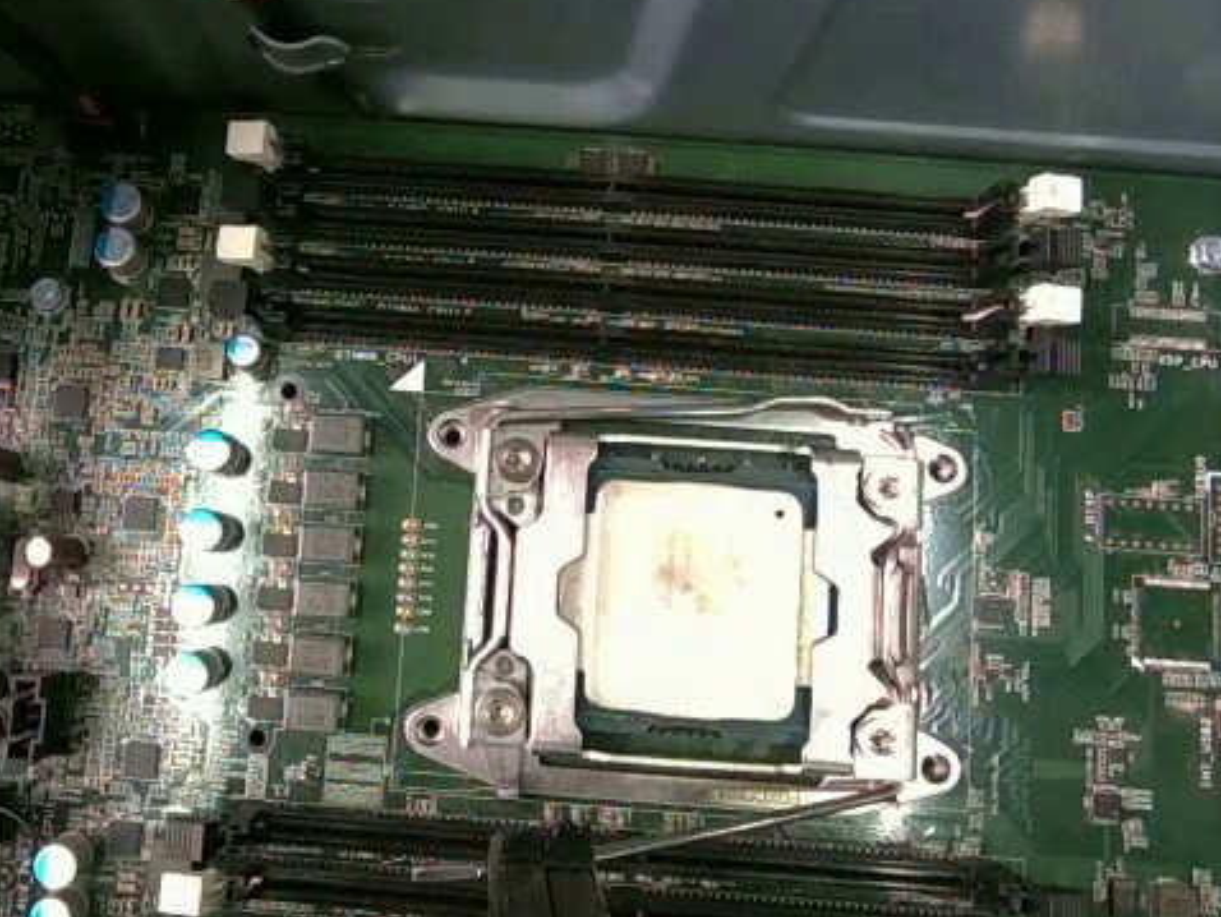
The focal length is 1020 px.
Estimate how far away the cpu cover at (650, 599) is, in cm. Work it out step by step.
Real size ≈ 8.4 cm
Edges: (466, 595), (921, 606)
Size in pixels = √((921 - 466)² + (606 - 595)²) = 455 px
Distance = focal length · real size / size in pixels = 1020 · 8.4 / 455 = 18.8 cm
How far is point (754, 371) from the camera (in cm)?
19.5
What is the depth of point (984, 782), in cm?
18.7
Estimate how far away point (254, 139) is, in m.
0.18
